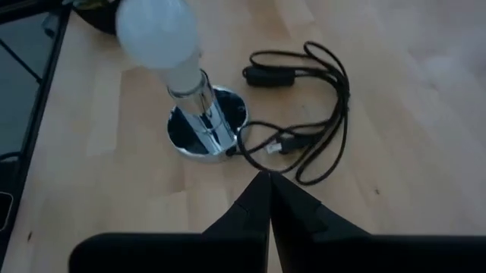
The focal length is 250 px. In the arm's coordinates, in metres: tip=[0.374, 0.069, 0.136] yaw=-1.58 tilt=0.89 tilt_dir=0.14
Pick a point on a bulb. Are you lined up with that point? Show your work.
Bulb: pixel (156, 22)
Spot straight below the gripper: (281, 231)
Error right in the image ≈ -0.071 m
Error up in the image ≈ 0.113 m
Image right, in the arm's axes = (cos(yaw), sin(yaw)) = (cos(-1.58), sin(-1.58)) = (-0.009, -1.000)
Image up, in the arm's axes = (-sin(yaw), cos(yaw)) = (1.000, -0.009)
Move = error right * image right + error up * image up = -0.071 * (-0.009, -1.000) + 0.113 * (1.000, -0.009) = (0.114, 0.070) m
New position = tip + move = (0.374, 0.069) + (0.114, 0.070) = (0.488, 0.139) m
Distance to move = sqrt(0.114^2 + 0.070^2) = 0.134 m
Lined up (within 0.02 m)? 0.134 >= 0.02, so no
